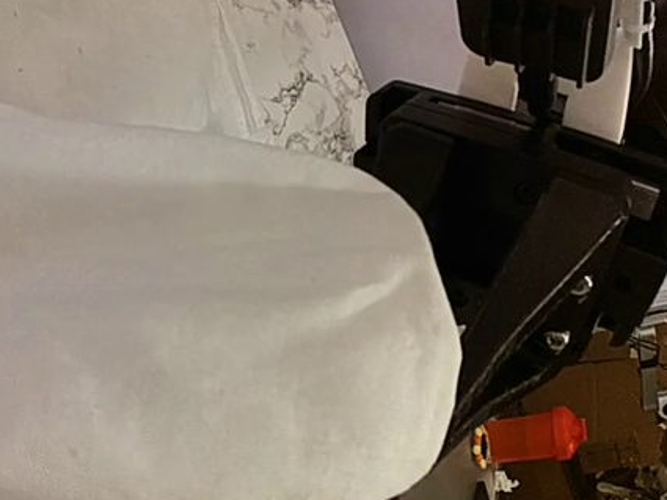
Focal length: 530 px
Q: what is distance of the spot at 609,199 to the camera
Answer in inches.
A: The spot at 609,199 sits 4 in from the camera.
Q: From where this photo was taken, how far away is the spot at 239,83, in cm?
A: Measured from the camera, the spot at 239,83 is 38 cm away.
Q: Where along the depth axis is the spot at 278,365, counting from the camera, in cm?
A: The spot at 278,365 appears at a camera distance of 8 cm.
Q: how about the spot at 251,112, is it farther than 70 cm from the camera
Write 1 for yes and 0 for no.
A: 0
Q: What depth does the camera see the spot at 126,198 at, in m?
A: The camera sees the spot at 126,198 at a depth of 0.10 m.
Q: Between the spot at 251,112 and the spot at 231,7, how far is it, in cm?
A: The real-world distance between the spot at 231,7 and the spot at 251,112 is approximately 9 cm.
